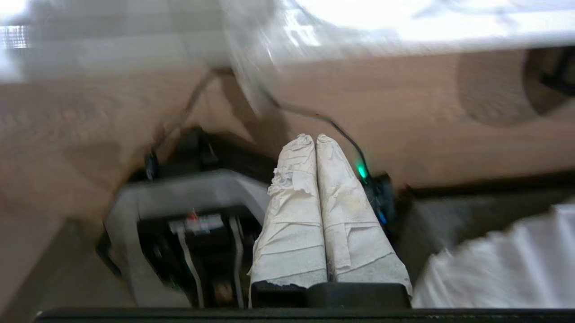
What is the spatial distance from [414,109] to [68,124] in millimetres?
987

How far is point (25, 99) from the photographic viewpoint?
740mm

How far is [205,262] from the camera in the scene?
2.694 ft

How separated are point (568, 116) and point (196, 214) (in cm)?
119.0

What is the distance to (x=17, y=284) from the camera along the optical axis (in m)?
0.781

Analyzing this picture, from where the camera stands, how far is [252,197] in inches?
26.16

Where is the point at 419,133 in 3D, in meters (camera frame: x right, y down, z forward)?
(0.419, -0.095, 0.906)

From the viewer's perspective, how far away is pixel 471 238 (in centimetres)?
85.5

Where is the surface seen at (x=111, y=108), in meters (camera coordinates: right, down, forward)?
(-0.477, -0.148, 0.775)

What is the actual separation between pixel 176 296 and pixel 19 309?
0.388 meters

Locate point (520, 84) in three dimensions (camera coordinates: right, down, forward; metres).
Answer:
(0.695, -0.236, 0.842)

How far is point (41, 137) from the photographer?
803mm

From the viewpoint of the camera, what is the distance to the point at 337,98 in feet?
2.672

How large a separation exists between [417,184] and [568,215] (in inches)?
15.83

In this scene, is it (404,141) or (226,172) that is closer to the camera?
(226,172)

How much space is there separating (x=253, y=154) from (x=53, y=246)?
69.3 centimetres

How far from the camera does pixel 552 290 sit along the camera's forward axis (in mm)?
676

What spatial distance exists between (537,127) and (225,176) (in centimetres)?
101.8

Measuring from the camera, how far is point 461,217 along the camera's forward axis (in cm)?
89.4

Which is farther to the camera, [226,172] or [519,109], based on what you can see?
[519,109]

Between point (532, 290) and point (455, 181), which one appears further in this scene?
point (455, 181)
